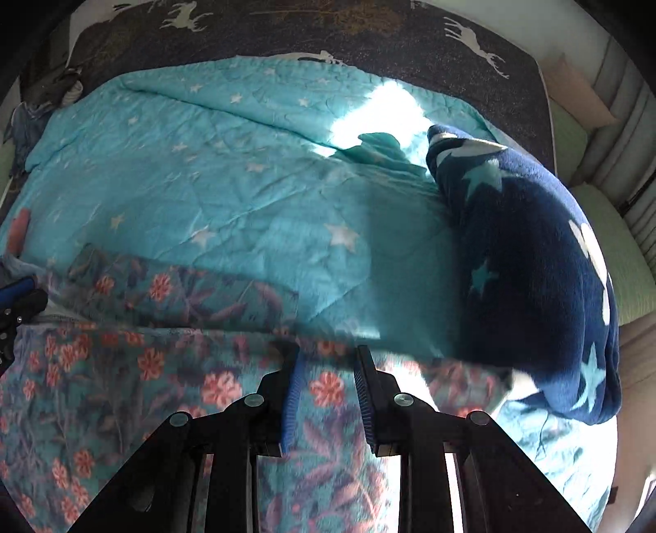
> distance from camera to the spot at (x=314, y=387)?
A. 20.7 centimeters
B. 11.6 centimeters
B
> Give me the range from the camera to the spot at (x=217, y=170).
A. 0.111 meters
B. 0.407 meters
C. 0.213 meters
C
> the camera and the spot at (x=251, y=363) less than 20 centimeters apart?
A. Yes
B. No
A
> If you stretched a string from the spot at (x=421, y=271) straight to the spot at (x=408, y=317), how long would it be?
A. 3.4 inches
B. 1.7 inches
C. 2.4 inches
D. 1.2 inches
B
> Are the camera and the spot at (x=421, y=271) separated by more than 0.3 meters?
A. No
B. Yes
A
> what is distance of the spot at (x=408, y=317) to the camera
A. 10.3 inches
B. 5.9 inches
B
